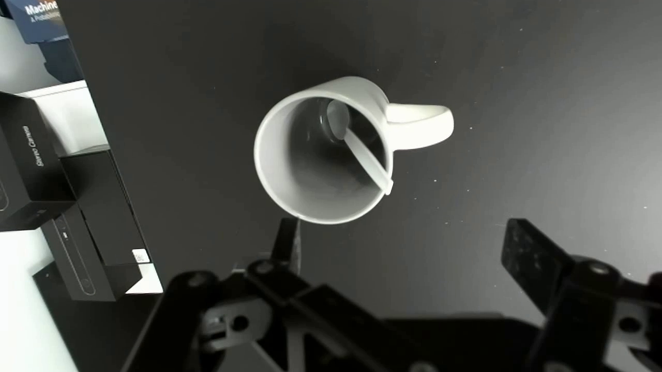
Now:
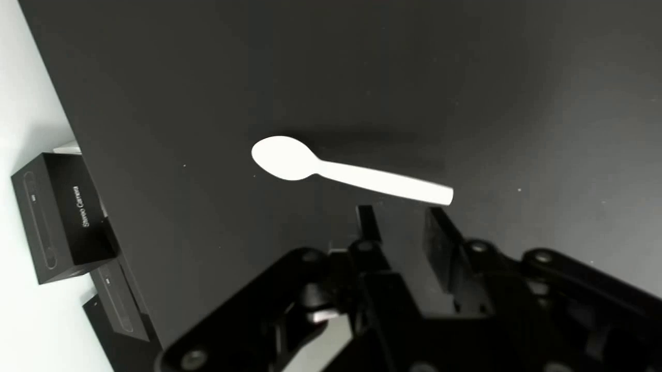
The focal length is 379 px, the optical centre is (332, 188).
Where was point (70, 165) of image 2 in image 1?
[20, 106]
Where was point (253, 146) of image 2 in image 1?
out of view
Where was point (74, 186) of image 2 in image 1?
[24, 125]
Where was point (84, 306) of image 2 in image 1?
[34, 276]
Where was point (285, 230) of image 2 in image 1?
[284, 46]
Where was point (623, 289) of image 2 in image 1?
on the gripper
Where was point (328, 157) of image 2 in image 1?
out of view
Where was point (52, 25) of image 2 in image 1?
out of view
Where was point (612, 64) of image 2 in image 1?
out of view
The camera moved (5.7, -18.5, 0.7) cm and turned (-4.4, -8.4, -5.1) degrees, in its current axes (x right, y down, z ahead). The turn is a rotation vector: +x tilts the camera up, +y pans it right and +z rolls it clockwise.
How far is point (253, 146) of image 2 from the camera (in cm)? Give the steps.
Same point in image 1: out of view, so can't triangulate
Depth: about 28.5 cm
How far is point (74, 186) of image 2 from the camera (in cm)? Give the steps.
Same point in image 1: (24, 125)
Lens distortion: small
With the camera's turn undone = (24, 125) rotated by (4.4, 8.4, 5.1) degrees = (110, 80)
Disparity in y = 80 - 186 = -106 px
Pixels from centre = 80 - 188 = -108 px
Depth = (focal length * move down - pixels from centre * move ahead) / disparity = (379 * (-18.5) - (-108) * 0.7) / (-106) = (-7011.5 - (-75.6)) / (-106) = -6935.9 / (-106) = 65.4 cm
